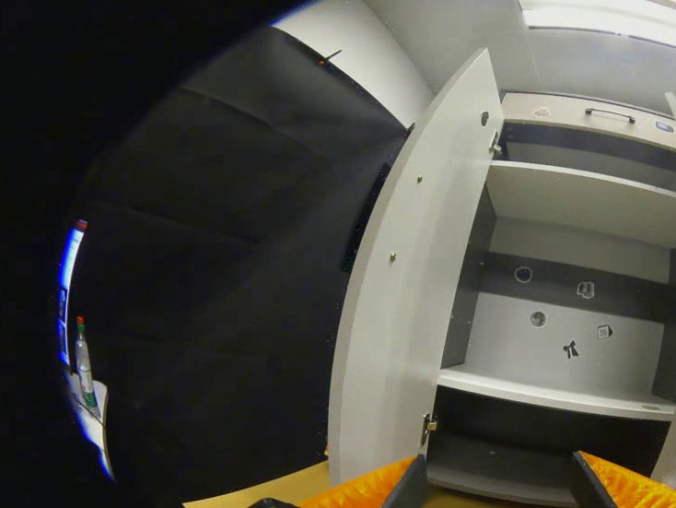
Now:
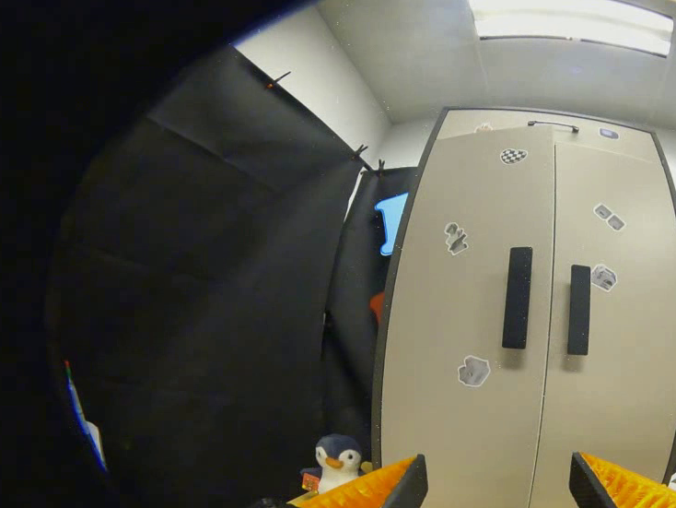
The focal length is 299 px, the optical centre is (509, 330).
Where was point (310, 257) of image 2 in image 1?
[357, 229]
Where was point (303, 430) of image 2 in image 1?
hidden
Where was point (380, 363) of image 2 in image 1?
hidden
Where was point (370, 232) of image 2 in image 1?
hidden
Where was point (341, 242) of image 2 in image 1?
hidden
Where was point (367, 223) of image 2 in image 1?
hidden
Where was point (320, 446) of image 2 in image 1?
hidden
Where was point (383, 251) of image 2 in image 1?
hidden
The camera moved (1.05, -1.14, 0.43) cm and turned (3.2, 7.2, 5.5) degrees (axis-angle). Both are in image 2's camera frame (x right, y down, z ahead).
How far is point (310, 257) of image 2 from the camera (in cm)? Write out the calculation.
Same point in image 1: (357, 229)
Lens distortion: too large to triangulate
Depth by eye ≈ 85.5 cm
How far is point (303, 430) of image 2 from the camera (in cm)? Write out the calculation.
Same point in image 1: hidden, so can't triangulate
Depth by eye ≈ 77.9 cm
